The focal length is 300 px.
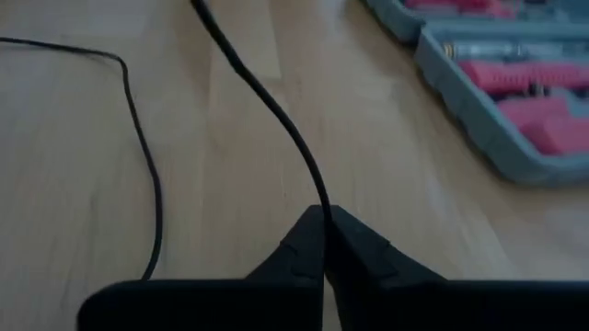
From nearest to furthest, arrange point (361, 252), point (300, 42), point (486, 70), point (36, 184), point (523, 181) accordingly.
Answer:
point (361, 252), point (36, 184), point (523, 181), point (486, 70), point (300, 42)

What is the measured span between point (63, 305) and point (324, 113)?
0.139m

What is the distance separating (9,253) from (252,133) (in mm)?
102

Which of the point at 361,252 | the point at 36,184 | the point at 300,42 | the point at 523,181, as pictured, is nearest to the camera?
the point at 361,252

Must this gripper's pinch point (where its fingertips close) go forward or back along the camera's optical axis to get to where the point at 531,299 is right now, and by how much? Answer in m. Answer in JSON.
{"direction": "back", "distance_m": 0.074}

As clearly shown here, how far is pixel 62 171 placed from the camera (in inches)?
4.88

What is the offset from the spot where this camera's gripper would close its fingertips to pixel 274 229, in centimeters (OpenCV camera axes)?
(-1.9, 0.7, 1.3)

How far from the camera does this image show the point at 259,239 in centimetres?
11.8

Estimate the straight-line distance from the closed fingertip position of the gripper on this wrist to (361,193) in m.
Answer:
0.036

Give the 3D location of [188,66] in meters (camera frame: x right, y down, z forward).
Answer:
(-0.065, -0.059, 0.178)

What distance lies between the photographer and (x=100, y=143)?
13.5 cm

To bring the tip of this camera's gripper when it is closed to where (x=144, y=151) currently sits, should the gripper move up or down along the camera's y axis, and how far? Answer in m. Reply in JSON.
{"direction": "up", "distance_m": 0.025}

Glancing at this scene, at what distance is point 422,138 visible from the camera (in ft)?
0.552

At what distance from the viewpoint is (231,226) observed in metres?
0.120

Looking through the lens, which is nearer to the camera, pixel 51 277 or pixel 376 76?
pixel 51 277

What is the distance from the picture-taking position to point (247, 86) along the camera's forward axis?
174 mm

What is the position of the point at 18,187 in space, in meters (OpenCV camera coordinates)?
(-0.110, 0.008, 0.117)

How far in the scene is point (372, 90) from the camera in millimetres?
189

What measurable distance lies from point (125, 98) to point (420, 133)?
161 mm

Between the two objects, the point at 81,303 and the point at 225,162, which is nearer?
the point at 81,303

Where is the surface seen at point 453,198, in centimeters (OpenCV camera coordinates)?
(7.6, 1.5, 14.5)

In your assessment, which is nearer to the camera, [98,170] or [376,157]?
[98,170]

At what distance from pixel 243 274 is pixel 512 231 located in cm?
12.4

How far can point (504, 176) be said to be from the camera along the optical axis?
15.9 centimetres

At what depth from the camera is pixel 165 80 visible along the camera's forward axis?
0.549 ft

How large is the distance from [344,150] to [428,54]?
0.304 ft

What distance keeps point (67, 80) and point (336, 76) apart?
0.151 metres
